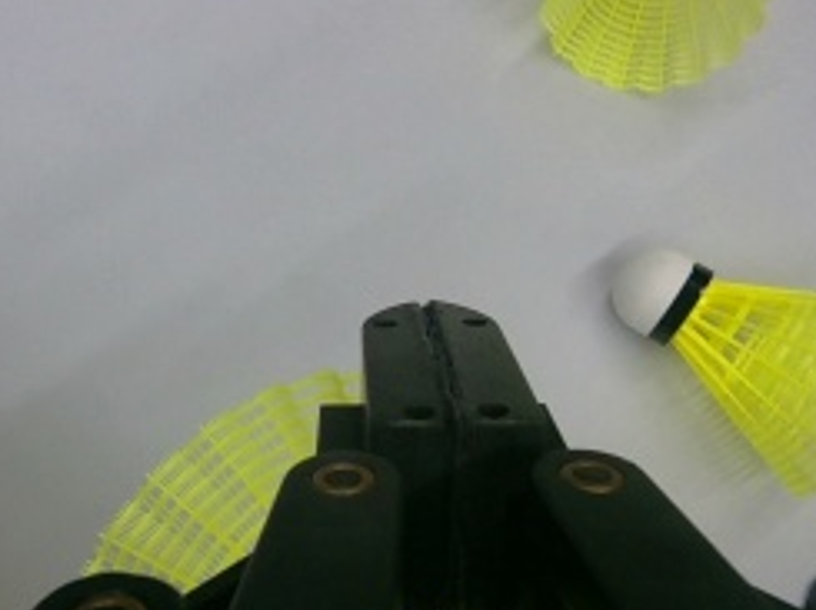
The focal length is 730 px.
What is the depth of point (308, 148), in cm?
23.3
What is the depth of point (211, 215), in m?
0.227
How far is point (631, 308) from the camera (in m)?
0.222
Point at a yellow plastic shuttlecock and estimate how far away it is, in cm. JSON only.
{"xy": [644, 41], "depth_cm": 23.8}
